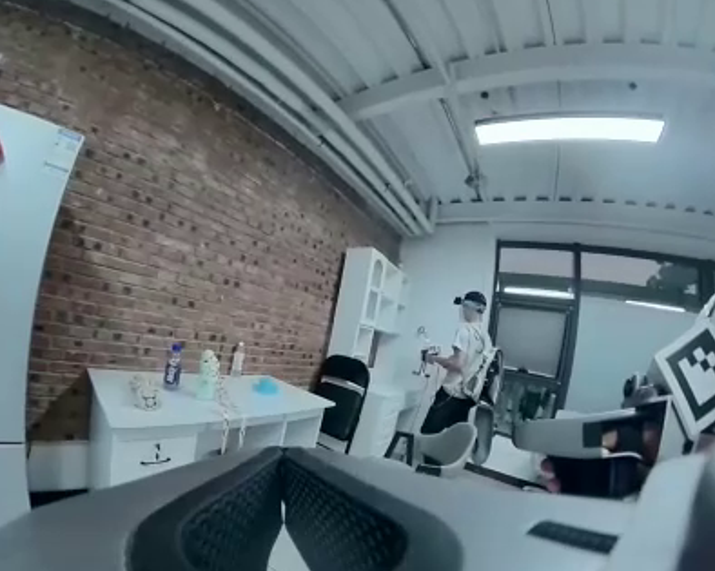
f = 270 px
what depth is the point at x=398, y=294 at I'd estimate 2.90m.
Estimate depth: the point at x=265, y=225. Looks like 1.74m.
Is the distance from the camera to the point at x=394, y=405 smaller than the distance from the camera to the wall near x=196, y=216? Reply YES or NO. NO
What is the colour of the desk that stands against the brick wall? White.
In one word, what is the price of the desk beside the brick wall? Unknown.
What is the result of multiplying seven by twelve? Eighty-four.
Say whether the point at x=345, y=214 is located less than 4m from the camera that shot this. Reply YES or NO. YES
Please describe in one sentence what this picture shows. The picture shows a wide-angle view of a room with a brick wall, a white desk holding several items, chairs, a shelf unit, and a person in a cap standing near the windows, with a gripper visible in the foreground.
